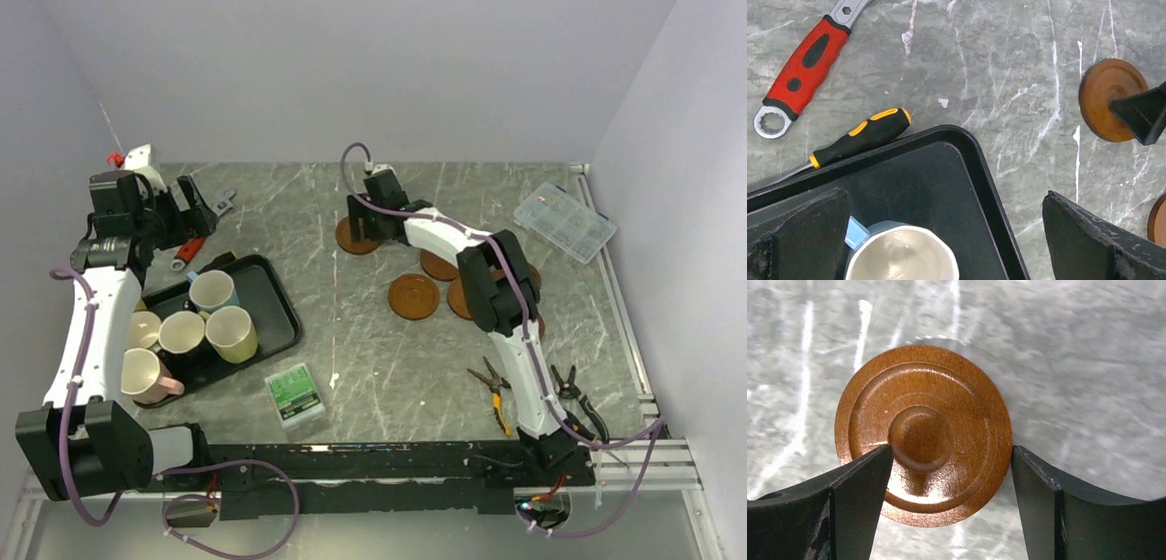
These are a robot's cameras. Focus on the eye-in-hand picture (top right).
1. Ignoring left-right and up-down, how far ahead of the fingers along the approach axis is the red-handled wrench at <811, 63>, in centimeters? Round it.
20 cm
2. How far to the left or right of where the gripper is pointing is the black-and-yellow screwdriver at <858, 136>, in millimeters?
92 mm to the left
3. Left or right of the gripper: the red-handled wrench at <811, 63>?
Left
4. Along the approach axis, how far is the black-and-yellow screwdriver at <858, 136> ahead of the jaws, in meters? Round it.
0.15 m
